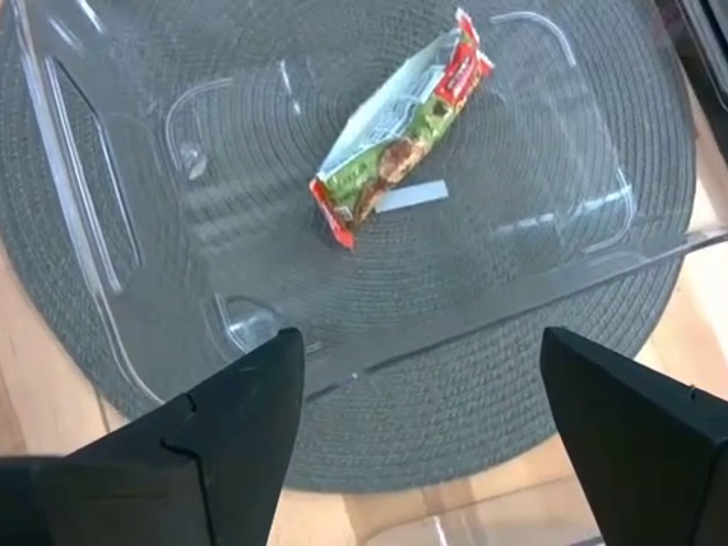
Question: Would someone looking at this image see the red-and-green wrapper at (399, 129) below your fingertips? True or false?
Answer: False

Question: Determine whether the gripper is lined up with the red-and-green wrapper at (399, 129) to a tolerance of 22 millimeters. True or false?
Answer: False

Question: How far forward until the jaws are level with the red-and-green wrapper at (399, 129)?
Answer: Around 143 millimeters

